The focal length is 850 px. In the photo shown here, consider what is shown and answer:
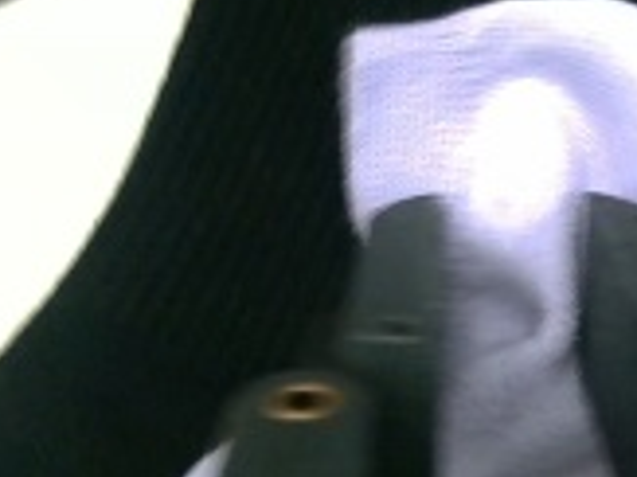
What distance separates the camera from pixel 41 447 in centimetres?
13.1

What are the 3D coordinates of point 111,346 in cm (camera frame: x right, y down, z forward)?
(-3.0, 1.6, 13.2)

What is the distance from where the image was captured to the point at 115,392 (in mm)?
131

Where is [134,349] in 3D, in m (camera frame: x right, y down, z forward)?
(-0.027, 0.017, 0.131)

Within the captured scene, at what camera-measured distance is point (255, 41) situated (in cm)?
13.0

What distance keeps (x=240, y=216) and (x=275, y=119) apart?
0.052ft

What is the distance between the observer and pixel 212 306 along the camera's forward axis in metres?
0.13

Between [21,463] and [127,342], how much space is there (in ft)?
0.08

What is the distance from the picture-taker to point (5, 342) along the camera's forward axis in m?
0.14

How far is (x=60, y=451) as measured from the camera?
131 millimetres

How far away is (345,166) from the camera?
0.402ft

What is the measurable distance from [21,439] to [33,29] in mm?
68

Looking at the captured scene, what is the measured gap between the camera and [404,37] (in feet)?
0.37

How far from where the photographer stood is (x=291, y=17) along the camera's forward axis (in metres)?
0.13

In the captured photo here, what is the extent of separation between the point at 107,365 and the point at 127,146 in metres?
0.04

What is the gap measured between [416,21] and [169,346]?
60 mm

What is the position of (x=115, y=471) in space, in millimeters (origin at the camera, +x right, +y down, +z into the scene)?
(-29, 33, 126)
